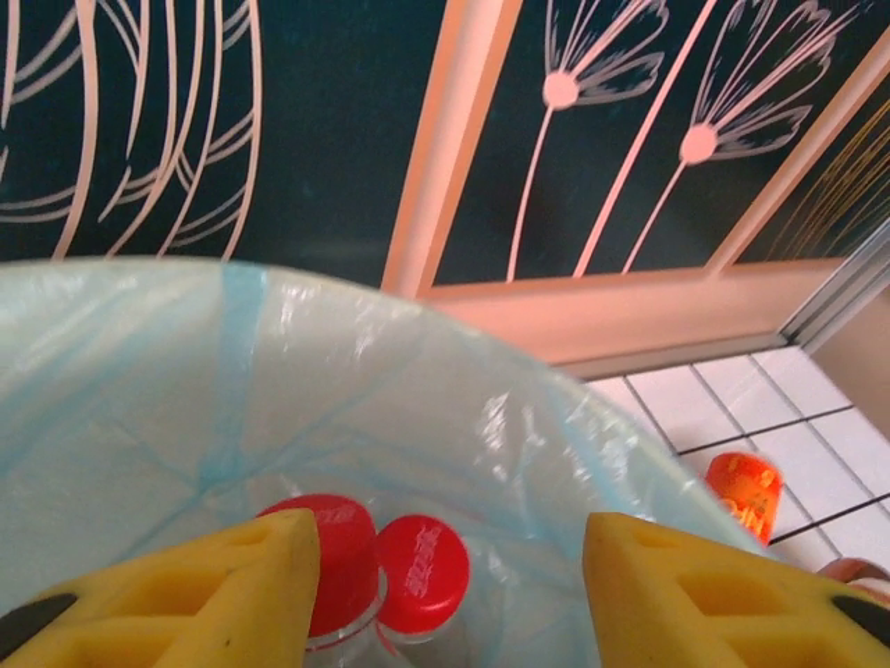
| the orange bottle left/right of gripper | right |
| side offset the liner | right by 27 mm |
